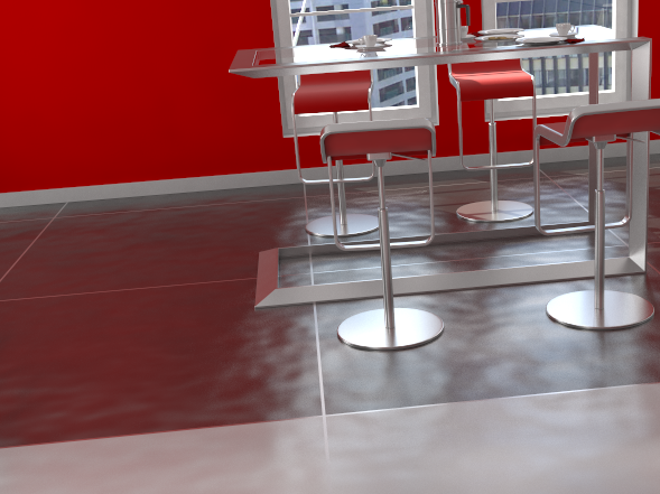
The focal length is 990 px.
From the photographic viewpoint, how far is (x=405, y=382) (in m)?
3.39

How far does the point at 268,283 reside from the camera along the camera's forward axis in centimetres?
441

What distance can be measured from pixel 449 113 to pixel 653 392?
11.4ft

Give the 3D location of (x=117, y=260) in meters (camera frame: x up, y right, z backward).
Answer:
(-0.07, -1.07, -5.07)

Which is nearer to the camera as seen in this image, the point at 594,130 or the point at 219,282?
the point at 594,130

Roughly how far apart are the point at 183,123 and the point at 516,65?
7.10ft

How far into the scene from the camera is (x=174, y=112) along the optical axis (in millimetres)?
6289

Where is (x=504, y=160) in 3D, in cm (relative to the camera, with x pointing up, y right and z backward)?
(56, 114, -645)

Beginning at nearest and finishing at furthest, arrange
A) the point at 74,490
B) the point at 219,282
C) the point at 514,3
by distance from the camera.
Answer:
the point at 74,490, the point at 219,282, the point at 514,3

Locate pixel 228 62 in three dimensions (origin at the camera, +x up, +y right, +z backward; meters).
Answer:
(1.14, -0.63, -6.21)

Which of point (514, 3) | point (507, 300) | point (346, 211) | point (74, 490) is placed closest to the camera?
point (74, 490)

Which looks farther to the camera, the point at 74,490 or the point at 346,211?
the point at 346,211

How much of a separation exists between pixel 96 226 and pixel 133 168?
74cm

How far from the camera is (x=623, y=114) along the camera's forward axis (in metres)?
3.45

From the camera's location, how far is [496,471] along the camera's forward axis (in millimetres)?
2769

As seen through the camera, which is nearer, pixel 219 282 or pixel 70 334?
pixel 70 334

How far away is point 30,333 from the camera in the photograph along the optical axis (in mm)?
4155

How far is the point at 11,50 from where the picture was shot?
614 centimetres

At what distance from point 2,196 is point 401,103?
8.51ft

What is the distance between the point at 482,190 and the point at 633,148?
1.75m

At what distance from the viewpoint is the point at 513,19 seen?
6.33 m

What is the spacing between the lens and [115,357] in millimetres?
3820

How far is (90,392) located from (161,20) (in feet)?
10.5
